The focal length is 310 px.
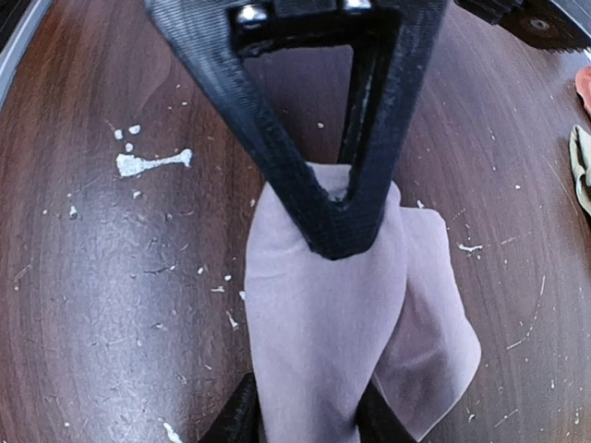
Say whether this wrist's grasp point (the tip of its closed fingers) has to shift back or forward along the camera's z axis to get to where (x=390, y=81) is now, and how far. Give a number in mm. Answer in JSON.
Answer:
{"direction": "back", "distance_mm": 29}

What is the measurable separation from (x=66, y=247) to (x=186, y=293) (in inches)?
2.05

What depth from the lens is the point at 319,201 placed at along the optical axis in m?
0.08

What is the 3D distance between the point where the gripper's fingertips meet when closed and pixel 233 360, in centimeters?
2.6

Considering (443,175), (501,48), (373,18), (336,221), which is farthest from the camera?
(501,48)

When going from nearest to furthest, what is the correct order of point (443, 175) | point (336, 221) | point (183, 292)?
point (336, 221) < point (183, 292) < point (443, 175)

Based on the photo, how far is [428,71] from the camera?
0.557ft

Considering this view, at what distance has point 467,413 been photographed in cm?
10.9

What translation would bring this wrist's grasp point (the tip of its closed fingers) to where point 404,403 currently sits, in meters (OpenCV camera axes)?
(0.037, 0.013, 0.005)

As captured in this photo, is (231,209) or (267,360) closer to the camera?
(267,360)

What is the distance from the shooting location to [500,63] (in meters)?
0.20

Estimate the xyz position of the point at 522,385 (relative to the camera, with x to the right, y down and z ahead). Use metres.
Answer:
(0.114, 0.085, 0.118)

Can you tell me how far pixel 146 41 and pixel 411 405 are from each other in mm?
206

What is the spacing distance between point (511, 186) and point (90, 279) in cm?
21.3

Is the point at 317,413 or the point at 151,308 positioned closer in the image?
the point at 317,413

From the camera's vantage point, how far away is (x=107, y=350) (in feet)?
0.30

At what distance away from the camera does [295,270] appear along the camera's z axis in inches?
3.31

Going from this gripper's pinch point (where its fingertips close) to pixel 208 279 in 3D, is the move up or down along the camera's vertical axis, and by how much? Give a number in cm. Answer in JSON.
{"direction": "up", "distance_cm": 3.4}

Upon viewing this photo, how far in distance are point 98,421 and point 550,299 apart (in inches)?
8.94

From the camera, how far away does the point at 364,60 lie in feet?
0.25

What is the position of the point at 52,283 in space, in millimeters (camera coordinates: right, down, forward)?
(-94, 24, 92)

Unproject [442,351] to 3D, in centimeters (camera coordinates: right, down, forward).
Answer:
(5.1, 4.7, 9.7)

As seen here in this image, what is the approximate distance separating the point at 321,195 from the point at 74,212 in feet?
0.32

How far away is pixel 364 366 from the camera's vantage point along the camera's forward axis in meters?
0.08

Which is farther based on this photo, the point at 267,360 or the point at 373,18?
the point at 267,360

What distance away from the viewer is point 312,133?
0.14m

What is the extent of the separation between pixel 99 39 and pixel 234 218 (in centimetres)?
13.2
